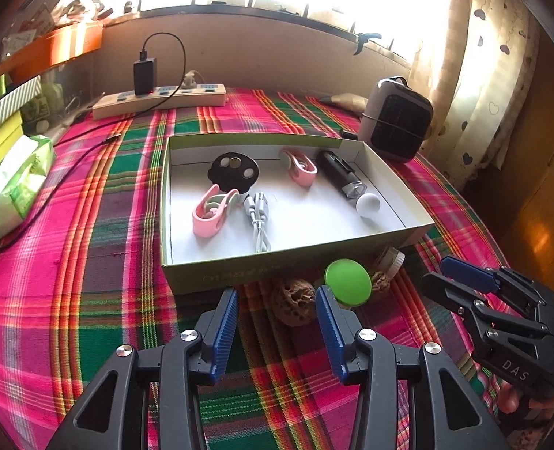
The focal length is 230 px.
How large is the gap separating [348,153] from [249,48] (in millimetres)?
402

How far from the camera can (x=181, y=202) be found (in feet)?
0.595

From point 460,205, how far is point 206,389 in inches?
18.90

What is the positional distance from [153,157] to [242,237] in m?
0.149

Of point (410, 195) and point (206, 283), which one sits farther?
point (410, 195)

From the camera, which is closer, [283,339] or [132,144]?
[283,339]

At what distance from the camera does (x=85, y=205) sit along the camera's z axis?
157mm

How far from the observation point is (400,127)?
0.295 metres

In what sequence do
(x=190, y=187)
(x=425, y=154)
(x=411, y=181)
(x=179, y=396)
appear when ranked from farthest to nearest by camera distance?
1. (x=425, y=154)
2. (x=411, y=181)
3. (x=190, y=187)
4. (x=179, y=396)

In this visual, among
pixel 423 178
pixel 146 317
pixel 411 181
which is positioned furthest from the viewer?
pixel 423 178

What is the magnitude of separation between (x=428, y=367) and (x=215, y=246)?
0.148m

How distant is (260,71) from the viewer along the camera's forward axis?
18.76 inches

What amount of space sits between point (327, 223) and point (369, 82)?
1.930 ft

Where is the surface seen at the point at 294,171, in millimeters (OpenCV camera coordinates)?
(18, -55, 230)

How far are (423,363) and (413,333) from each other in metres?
0.113

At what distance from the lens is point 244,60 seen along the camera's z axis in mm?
446

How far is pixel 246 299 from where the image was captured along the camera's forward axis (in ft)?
0.460

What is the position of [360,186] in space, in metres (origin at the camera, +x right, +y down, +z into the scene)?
(0.087, -0.040, 0.224)

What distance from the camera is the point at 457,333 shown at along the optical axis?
14.8 centimetres

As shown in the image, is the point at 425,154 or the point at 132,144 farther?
the point at 425,154

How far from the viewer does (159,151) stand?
229 mm

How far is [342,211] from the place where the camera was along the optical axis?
0.219 metres

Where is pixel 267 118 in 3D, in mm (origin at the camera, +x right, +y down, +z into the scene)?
(-16, -177, 347)
